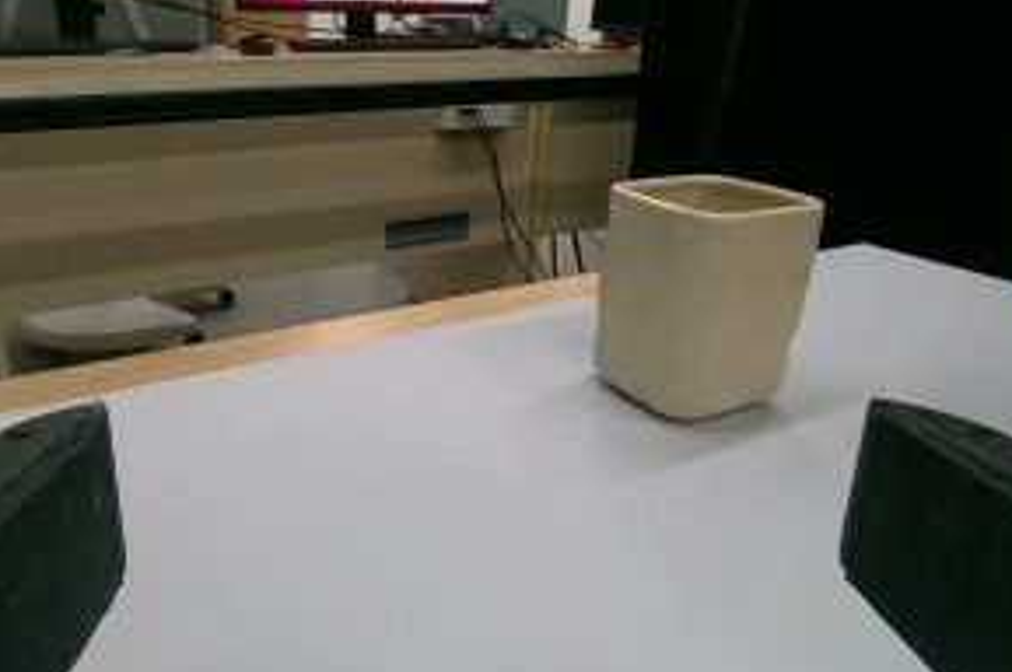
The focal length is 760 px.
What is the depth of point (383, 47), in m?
1.716
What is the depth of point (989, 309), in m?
0.534
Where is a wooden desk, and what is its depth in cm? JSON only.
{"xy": [236, 159], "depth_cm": 142.9}
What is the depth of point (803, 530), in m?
0.305
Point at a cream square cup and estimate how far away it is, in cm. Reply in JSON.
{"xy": [705, 292], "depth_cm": 35.1}
